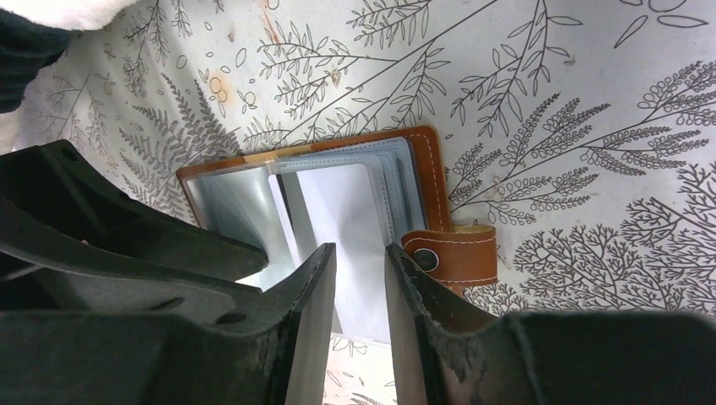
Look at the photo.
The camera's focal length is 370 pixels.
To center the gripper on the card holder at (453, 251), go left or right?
right
